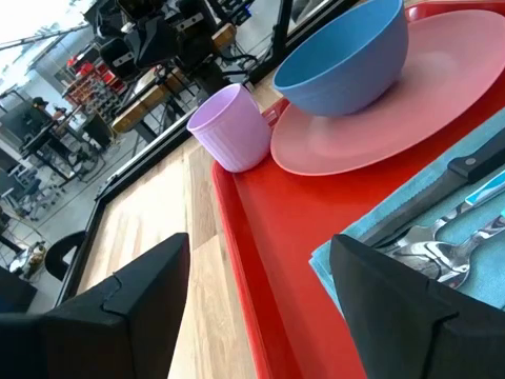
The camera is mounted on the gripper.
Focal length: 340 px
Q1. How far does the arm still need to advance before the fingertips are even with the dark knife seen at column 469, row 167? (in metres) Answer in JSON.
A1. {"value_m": 0.086}

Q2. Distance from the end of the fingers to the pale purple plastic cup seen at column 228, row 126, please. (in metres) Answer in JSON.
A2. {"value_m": 0.325}

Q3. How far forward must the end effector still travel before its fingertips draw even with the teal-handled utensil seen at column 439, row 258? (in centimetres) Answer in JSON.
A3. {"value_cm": 8.3}

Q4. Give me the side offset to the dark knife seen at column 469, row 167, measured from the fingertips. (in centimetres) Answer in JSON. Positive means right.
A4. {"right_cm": 12.1}

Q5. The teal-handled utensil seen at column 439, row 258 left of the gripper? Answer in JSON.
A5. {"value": false}

